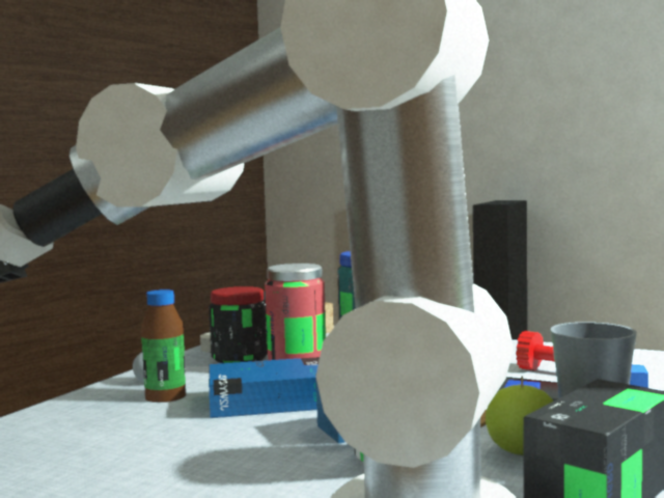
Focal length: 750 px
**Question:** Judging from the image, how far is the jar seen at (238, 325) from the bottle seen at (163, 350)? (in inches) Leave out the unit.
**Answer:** 6.7

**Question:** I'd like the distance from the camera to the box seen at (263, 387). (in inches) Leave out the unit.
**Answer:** 31.6

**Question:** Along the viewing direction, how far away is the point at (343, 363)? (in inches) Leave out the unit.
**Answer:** 18.0

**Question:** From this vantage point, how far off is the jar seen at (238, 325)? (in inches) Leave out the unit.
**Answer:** 39.7

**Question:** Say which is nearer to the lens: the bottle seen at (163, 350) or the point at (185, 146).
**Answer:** point at (185, 146)

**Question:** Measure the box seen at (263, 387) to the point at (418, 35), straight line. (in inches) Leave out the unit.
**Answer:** 19.1

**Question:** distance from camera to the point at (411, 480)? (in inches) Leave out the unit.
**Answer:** 18.3

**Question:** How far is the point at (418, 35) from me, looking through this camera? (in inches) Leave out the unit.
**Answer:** 16.4

